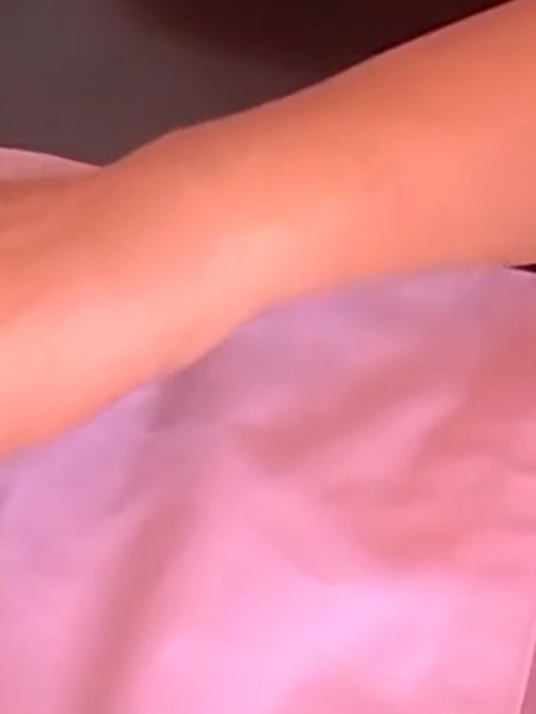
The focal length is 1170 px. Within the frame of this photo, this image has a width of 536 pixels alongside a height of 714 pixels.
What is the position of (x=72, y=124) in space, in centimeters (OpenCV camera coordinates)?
(-10.3, -12.2, 62.1)

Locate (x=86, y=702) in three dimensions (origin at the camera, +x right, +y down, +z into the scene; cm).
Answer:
(-3.8, 7.4, 27.6)

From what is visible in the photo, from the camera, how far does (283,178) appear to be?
0.280 metres

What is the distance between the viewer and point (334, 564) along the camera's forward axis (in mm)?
275

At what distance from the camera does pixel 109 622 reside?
0.944 ft

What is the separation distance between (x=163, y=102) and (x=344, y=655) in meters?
0.410

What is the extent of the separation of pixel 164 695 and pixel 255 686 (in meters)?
0.020

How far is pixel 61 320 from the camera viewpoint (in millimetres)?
267

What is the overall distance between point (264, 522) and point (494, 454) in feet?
0.193

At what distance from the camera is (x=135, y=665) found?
10.92 inches

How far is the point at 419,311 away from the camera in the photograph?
33.6 centimetres

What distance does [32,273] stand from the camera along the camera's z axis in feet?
0.868

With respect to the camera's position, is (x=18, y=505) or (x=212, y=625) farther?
(x=18, y=505)

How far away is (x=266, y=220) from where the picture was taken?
10.96 inches

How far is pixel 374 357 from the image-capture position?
1.080 feet

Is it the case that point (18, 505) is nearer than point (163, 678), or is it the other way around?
point (163, 678)

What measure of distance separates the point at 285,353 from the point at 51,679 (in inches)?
4.00

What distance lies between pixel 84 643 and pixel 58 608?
0.014 m

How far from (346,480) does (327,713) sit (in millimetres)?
56

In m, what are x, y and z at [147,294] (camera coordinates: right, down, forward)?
(-0.027, -0.015, 0.273)

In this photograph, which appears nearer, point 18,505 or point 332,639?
point 332,639
